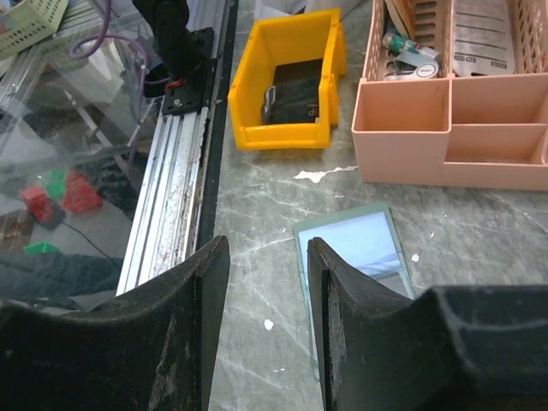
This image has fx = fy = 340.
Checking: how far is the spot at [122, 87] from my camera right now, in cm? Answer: About 63.9 cm from the camera.
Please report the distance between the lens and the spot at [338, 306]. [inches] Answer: 3.5 in, roughly.
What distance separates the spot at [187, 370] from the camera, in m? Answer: Approximately 0.094 m.
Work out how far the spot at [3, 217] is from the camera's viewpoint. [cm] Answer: 56.4 cm, roughly.
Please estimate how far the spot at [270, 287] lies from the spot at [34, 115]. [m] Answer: Close to 0.659 m.
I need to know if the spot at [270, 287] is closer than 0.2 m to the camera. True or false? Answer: false
